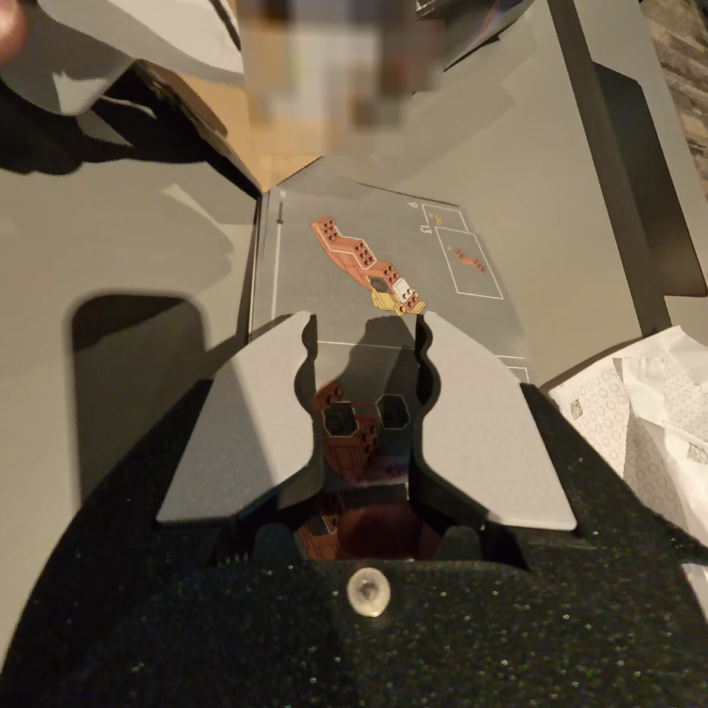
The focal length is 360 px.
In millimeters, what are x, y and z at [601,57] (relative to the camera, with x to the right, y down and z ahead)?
(262, -315, 363)

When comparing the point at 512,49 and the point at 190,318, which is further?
the point at 512,49

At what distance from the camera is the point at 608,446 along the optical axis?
0.230 metres

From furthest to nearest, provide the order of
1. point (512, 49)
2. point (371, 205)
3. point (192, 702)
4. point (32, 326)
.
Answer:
point (512, 49) > point (371, 205) > point (32, 326) > point (192, 702)

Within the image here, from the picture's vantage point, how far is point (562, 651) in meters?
0.045

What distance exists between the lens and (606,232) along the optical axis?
0.299 m

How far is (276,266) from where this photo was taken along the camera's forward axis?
15.8 centimetres

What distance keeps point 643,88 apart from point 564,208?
0.262 metres

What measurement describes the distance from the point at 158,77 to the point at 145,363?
0.123 metres

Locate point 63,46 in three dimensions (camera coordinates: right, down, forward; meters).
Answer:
(-0.084, -0.089, 0.104)

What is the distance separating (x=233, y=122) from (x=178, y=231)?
0.056m

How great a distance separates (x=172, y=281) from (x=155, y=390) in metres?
0.049

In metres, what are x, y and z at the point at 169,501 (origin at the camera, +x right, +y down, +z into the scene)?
(-0.033, 0.026, 0.067)

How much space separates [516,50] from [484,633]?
0.420 metres

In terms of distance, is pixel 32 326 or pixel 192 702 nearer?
pixel 192 702

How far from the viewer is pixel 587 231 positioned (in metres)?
0.289

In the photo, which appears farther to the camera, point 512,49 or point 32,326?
point 512,49

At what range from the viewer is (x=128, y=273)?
15.8 centimetres

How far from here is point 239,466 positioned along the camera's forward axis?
0.238 ft

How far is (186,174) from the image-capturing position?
176 mm

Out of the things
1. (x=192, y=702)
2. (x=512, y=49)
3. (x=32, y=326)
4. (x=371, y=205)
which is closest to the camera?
(x=192, y=702)

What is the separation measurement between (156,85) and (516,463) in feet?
0.687

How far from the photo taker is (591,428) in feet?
0.757
